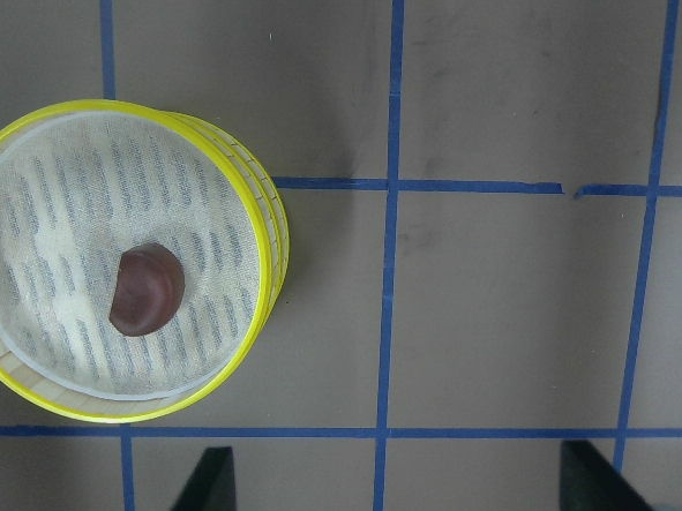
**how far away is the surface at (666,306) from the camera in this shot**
Roughly 49.3 cm.

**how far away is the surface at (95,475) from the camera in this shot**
Roughly 52.1 cm.

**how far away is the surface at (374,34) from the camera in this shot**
Roughly 44.9 cm.

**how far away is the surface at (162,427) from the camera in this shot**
Roughly 51.3 cm.

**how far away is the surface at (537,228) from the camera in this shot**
Roughly 47.9 cm.

